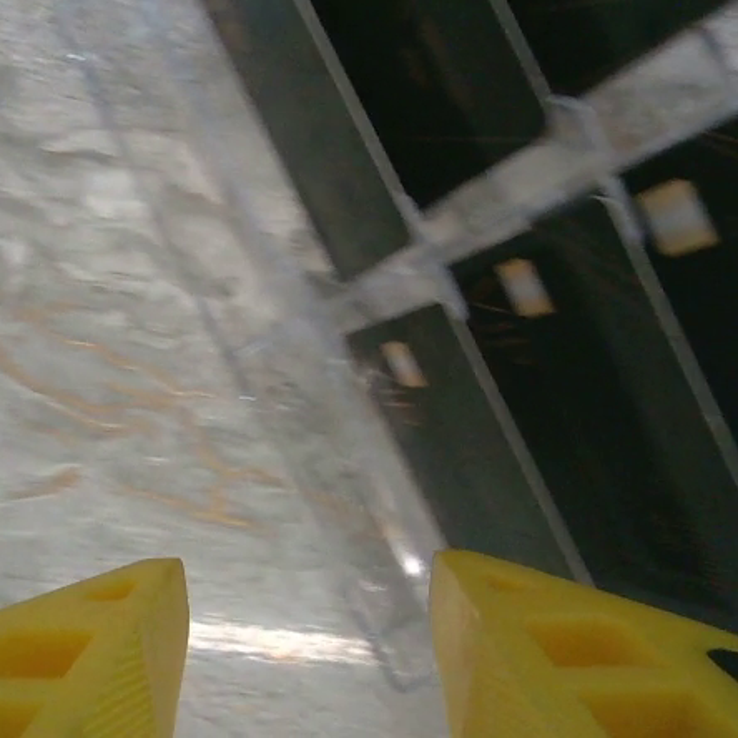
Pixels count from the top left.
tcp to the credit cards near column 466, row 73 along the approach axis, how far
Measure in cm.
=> 5.2
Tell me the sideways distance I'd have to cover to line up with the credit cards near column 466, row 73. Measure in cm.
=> right 2.8
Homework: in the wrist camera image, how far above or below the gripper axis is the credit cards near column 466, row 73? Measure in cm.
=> up 6.6
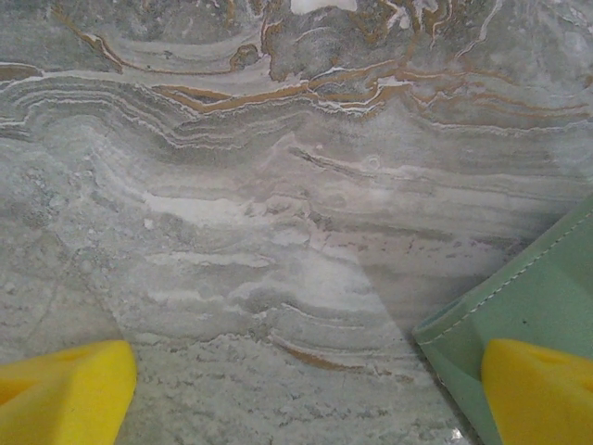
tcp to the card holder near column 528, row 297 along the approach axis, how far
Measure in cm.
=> 1.1
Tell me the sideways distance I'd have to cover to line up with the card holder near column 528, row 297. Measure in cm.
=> right 6.0
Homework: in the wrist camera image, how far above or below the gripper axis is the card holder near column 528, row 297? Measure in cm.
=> up 1.2
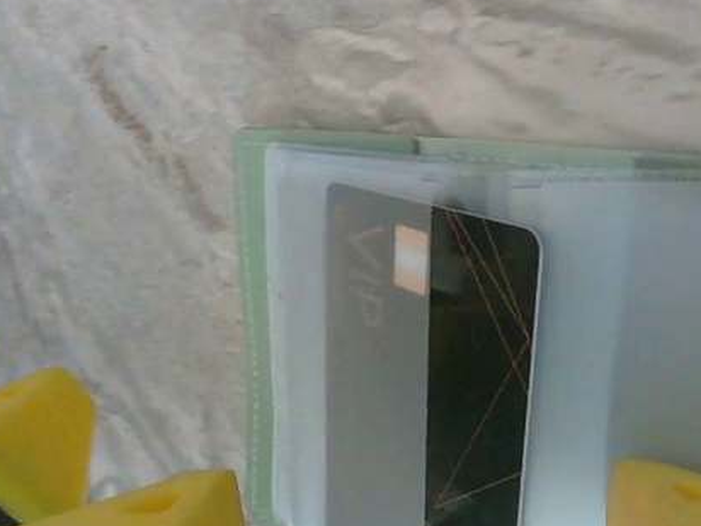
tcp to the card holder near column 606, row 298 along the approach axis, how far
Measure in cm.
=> 1.4
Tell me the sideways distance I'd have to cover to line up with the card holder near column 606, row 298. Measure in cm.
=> right 2.6
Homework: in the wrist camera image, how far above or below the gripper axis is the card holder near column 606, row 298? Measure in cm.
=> up 2.4
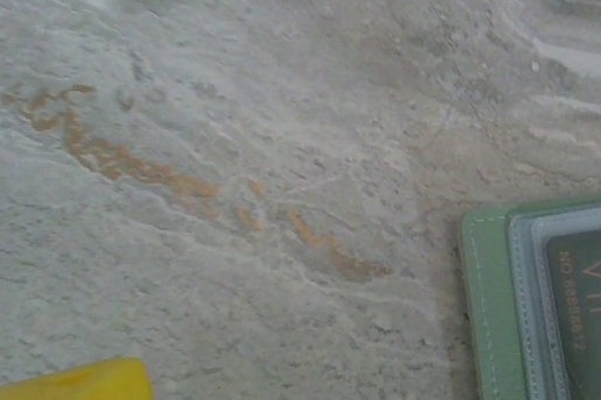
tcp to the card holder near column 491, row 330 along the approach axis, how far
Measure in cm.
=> 2.4
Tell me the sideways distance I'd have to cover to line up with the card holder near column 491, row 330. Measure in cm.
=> right 3.0
